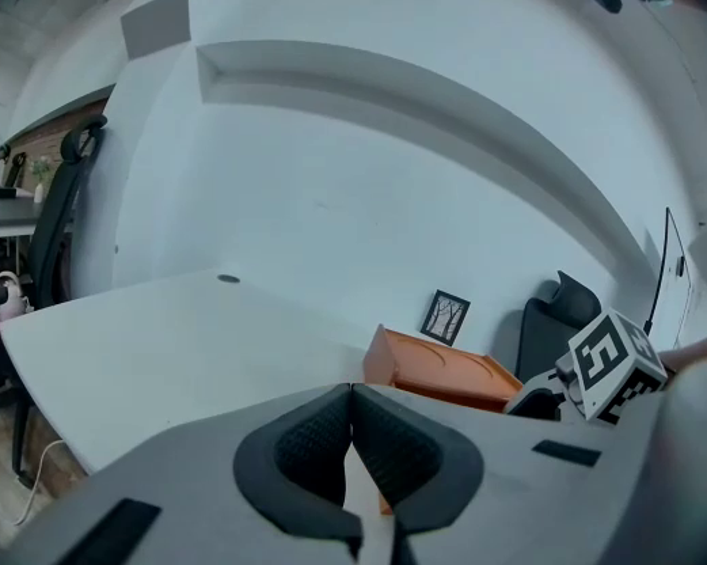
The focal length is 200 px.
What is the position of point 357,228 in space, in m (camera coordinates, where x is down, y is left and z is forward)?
(-0.187, -0.014, 0.699)

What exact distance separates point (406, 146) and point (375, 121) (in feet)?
0.476

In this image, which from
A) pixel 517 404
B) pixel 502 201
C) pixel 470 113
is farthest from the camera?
pixel 502 201

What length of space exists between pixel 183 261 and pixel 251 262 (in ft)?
1.045

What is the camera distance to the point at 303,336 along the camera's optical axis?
45.6 centimetres

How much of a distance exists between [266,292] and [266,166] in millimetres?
455

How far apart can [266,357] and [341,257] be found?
17.89 inches

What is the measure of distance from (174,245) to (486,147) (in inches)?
52.02

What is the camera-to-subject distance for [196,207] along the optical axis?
666mm

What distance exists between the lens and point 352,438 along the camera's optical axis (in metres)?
0.095

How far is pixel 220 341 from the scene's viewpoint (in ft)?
1.050

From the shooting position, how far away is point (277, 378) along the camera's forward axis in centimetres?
29.3

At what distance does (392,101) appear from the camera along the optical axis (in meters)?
0.617

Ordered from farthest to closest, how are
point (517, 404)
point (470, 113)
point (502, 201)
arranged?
point (502, 201) > point (470, 113) > point (517, 404)

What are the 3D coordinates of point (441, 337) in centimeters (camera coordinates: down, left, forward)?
(20.8, -33.5, 72.8)

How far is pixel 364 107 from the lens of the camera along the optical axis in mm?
624

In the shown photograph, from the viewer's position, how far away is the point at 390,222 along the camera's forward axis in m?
0.698

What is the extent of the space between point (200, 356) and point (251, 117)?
2.766ft

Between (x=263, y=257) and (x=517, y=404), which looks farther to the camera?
(x=263, y=257)

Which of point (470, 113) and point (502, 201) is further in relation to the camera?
point (502, 201)

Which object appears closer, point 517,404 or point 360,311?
point 517,404

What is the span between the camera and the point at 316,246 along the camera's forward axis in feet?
2.309

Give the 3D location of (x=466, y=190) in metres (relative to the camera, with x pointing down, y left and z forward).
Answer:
(-0.347, -0.423, 0.683)
